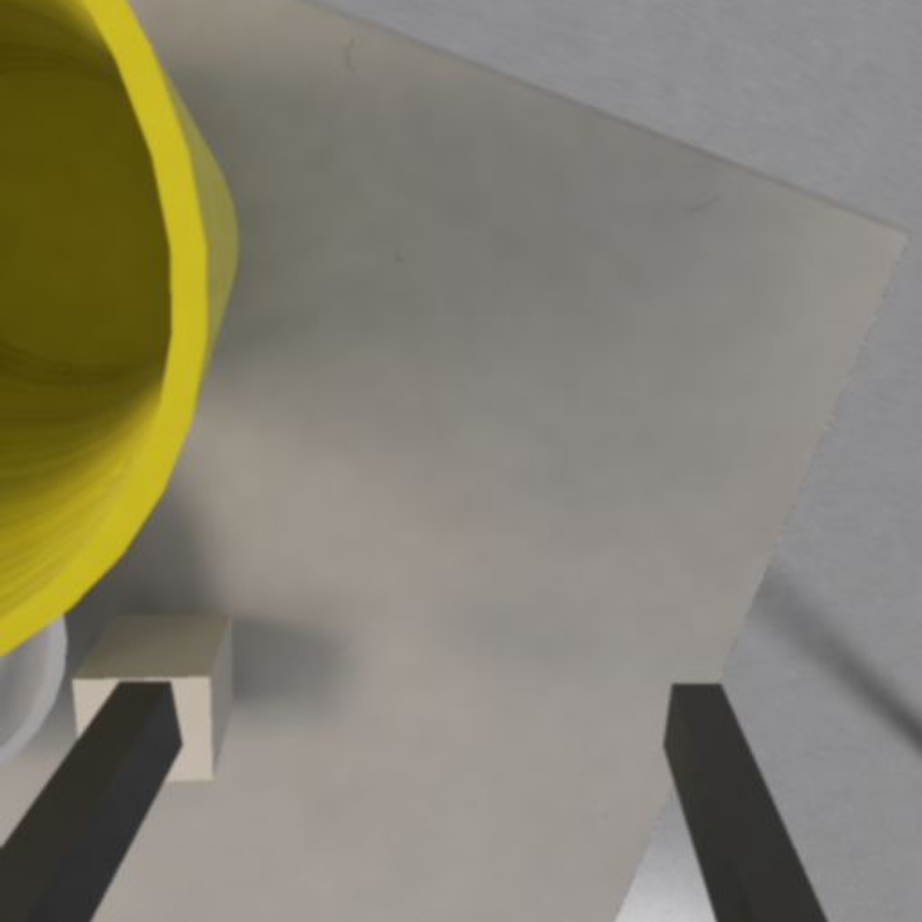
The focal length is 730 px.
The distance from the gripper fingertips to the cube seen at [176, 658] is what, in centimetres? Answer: About 7.1 centimetres
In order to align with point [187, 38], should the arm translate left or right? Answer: Left
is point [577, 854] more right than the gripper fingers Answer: Yes
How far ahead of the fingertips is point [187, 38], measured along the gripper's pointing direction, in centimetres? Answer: About 6.6 centimetres
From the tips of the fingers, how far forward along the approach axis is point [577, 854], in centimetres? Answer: About 6.3 centimetres
